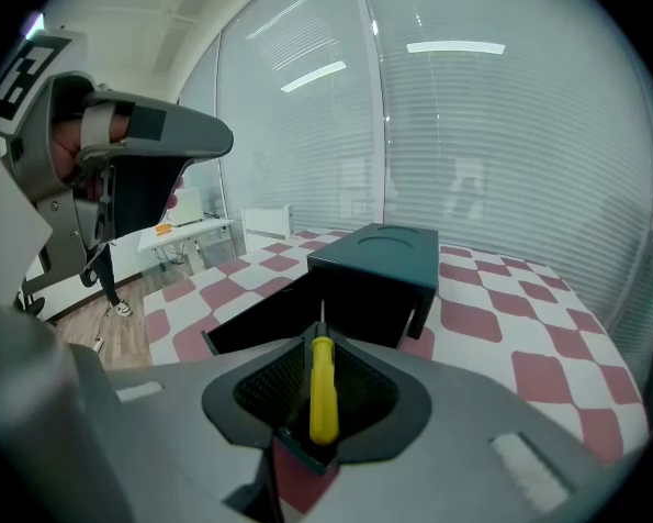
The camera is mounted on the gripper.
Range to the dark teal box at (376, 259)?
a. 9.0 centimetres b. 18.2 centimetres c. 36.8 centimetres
b
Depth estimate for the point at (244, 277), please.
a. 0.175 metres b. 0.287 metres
b
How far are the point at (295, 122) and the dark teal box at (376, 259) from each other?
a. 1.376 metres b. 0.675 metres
b
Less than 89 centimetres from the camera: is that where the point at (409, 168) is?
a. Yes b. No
a
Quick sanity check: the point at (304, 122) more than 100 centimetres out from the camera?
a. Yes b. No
b
